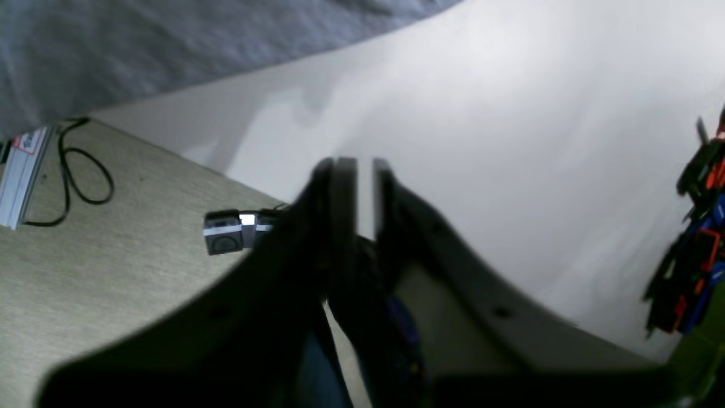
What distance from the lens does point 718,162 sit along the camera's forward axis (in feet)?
1.235

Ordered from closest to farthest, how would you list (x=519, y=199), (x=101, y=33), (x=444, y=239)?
(x=444, y=239), (x=101, y=33), (x=519, y=199)

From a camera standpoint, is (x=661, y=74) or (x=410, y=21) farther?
(x=661, y=74)

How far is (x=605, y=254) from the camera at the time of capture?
395 mm

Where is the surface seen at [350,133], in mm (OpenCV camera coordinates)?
(-8, -48, 211)

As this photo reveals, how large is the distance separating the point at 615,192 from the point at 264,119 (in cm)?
39.7

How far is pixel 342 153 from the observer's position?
8.37 inches

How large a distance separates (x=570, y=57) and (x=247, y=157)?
28.1 cm

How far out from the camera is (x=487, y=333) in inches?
2.07

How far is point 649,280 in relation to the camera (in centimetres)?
45.7

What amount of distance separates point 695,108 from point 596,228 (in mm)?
181

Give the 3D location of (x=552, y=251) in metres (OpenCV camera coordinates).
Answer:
(0.216, 0.054, 0.354)

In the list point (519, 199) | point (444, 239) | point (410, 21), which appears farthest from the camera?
point (519, 199)

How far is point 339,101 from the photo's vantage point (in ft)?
0.656

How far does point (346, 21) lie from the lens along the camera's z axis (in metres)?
0.184

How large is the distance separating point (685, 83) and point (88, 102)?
1.747ft

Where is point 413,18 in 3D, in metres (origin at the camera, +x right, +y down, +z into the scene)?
(0.031, -0.117, 0.195)

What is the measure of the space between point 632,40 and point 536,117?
0.127 m

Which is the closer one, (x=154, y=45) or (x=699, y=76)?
(x=154, y=45)

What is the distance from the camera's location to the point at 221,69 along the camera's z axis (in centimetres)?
16.7

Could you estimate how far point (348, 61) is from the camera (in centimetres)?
19.5

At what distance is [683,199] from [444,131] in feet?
1.342

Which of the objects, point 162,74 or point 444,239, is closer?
point 444,239
